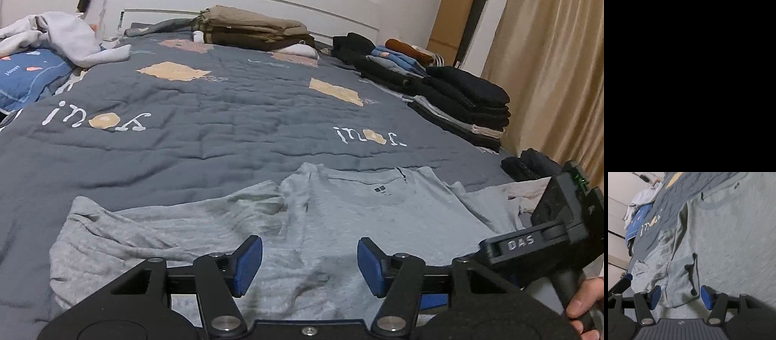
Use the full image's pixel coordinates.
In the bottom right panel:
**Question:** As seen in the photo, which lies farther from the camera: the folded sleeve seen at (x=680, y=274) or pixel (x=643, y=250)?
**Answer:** pixel (x=643, y=250)

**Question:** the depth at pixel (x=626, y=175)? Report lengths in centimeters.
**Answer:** 140.9 centimeters

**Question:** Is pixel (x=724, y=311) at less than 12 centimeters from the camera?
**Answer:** yes

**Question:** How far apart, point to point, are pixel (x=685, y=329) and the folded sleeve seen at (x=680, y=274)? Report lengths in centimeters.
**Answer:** 14.9 centimeters

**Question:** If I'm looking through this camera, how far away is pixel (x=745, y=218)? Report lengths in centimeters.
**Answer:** 14.8 centimeters

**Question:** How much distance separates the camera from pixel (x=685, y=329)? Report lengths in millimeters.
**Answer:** 49 millimeters

